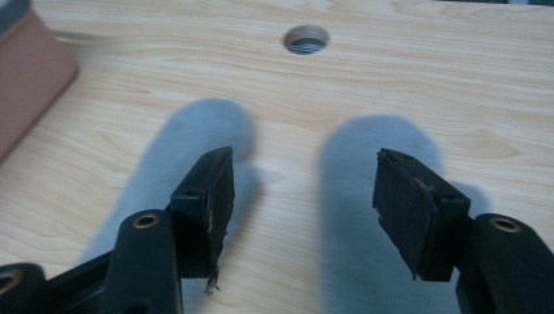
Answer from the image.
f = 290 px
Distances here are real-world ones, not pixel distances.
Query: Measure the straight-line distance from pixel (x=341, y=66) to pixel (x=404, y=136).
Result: ~9.6 cm.
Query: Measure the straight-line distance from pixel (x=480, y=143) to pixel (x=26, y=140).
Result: ~40.8 cm.
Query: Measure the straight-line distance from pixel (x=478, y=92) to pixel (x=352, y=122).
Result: ~11.2 cm.
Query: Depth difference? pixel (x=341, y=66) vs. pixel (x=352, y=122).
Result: ~3.6 cm.
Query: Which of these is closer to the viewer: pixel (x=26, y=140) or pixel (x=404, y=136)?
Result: Pixel (x=404, y=136).
